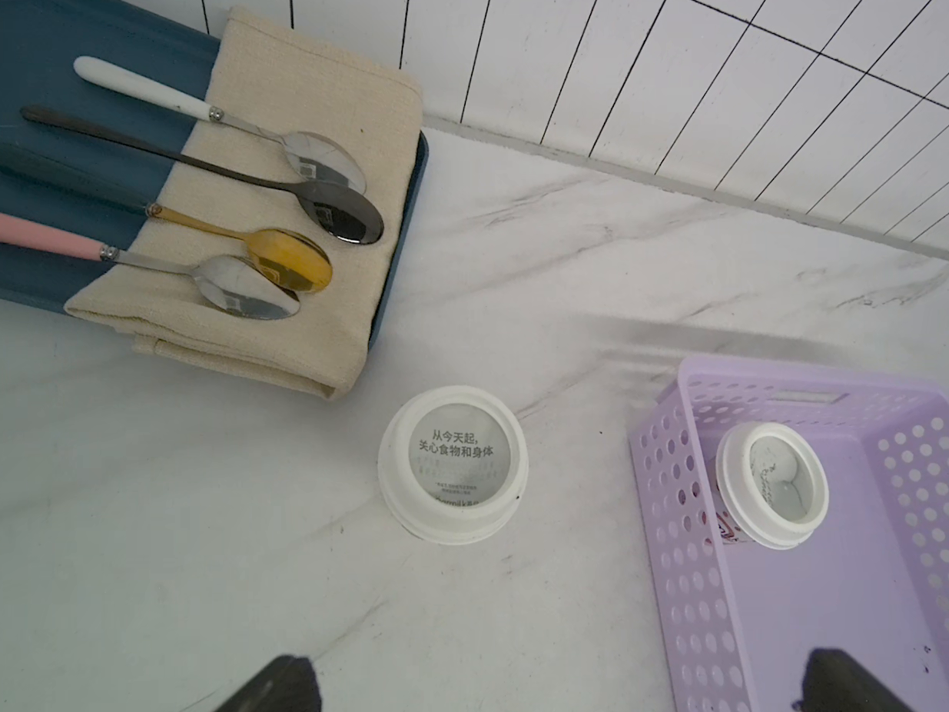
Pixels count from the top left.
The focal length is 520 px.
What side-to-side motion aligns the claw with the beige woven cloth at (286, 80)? The TCP must translate sideways to align with the beige woven cloth at (286, 80), by 178 mm to the left.
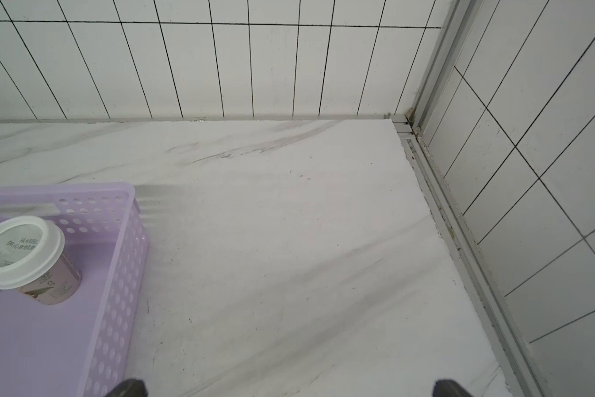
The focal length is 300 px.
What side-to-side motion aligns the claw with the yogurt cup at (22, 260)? The TCP must translate sideways to align with the yogurt cup at (22, 260), by 245 mm to the left.
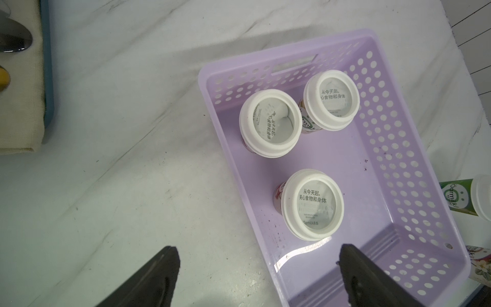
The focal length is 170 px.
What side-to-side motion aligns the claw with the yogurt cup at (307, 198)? The TCP must translate sideways to align with the yogurt cup at (307, 198), by 59 mm to the right.
